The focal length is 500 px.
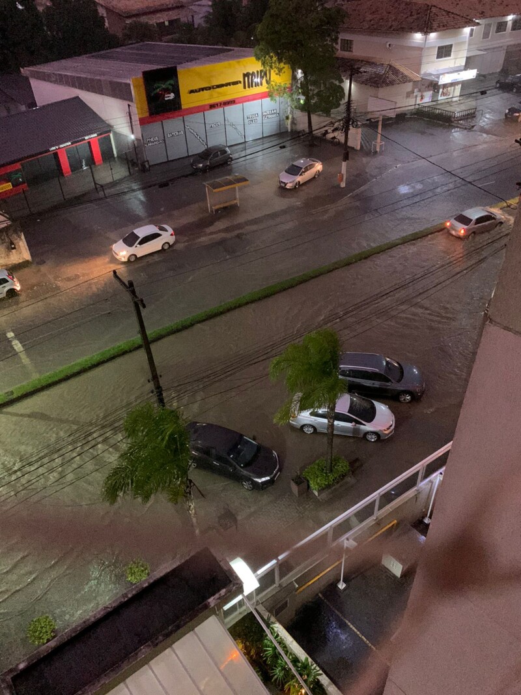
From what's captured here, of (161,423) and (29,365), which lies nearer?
(161,423)

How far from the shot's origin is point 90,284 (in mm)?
20156

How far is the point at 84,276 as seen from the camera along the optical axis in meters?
20.6

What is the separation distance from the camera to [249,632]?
8727 millimetres

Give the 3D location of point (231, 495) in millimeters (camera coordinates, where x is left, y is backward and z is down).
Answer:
(724, -12484, 3686)

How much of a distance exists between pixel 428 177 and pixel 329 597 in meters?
23.4

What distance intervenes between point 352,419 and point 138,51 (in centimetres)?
3435

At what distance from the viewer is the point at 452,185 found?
26.3 meters

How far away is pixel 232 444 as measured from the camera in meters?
12.7

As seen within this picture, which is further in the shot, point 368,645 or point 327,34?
point 327,34

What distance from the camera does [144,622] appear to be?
20.5ft

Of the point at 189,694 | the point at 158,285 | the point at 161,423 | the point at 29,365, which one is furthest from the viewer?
the point at 158,285

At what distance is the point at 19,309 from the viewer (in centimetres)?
1894

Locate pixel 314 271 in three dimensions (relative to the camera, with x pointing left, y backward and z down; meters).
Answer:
(-2.16, -20.09, -3.05)

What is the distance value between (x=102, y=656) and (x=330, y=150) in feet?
99.3

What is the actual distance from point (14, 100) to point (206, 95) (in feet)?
53.4

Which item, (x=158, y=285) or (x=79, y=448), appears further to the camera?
(x=158, y=285)

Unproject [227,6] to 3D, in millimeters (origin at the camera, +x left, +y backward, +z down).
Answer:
(2779, -42219, -28756)

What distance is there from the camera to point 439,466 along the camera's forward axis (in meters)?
11.4

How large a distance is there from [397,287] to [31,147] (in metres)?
20.3

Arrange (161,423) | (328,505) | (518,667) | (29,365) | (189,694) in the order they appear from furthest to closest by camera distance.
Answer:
(29,365) > (328,505) > (161,423) > (189,694) > (518,667)

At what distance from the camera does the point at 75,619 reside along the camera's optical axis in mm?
10406

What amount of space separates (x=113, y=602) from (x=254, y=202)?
22043mm
